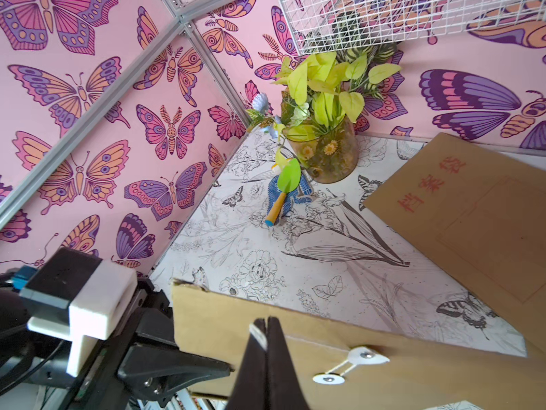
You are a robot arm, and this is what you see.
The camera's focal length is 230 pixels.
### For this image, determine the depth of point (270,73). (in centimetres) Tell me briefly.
69.9 centimetres from the camera.

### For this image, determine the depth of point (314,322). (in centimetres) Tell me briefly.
12.3 centimetres from the camera.

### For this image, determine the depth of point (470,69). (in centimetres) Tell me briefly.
41.7 centimetres from the camera.

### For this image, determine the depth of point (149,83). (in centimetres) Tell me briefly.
68.5 centimetres from the camera.

